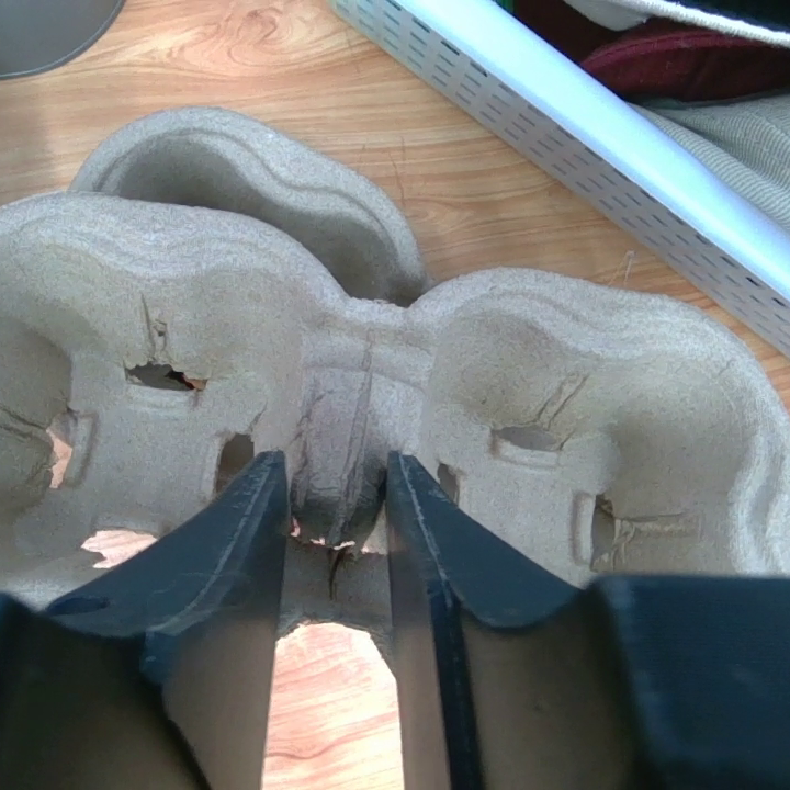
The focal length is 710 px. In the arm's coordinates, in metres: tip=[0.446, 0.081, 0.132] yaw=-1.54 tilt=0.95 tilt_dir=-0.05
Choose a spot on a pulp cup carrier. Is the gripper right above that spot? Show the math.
Pulp cup carrier: at (565, 379)
Spot straight below the gripper: (330, 472)
Error right in the image ≈ 0.057 m
Error up in the image ≈ 0.021 m
Image right, in the arm's axes = (cos(yaw), sin(yaw)) = (cos(-1.54), sin(-1.54)) = (0.031, -1.000)
Image up, in the arm's axes = (-sin(yaw), cos(yaw)) = (1.000, 0.031)
Move = error right · image right + error up · image up = 0.057 · (0.031, -1.000) + 0.021 · (1.000, 0.031) = (0.023, -0.056) m
Goal = tip + move = (0.446, 0.081) + (0.023, -0.056) = (0.469, 0.025) m
Length of the move = √(0.023² + (-0.056)²) = 0.061 m
Lined up (within 0.02 m)? 0.061 ≥ 0.02, so no
